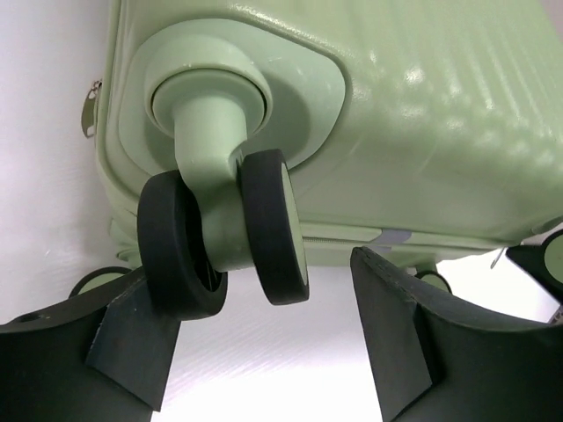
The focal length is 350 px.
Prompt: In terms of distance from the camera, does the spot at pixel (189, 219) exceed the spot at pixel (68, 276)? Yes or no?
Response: No.

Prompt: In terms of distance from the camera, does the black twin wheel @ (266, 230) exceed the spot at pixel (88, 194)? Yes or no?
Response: No.

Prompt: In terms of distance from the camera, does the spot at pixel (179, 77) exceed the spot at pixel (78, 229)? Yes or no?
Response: No.

